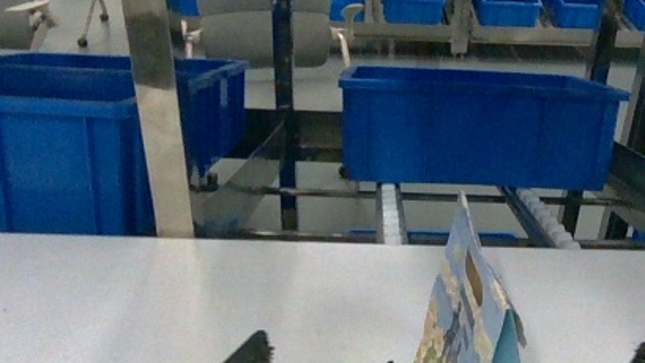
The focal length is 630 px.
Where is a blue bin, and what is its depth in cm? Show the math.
Position in the image: (418, 125)
Endpoints: (342, 122), (612, 133)
Apparent size = √((612 - 342)² + (133 - 122)²) = 270 px
True size ≈ 44.0 cm
Distance from the camera = focal length · true size / apparent size = 630 · 44.0 / 270 = 102.7 cm
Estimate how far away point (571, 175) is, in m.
1.06
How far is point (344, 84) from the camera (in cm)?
99.8
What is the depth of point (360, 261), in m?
0.61
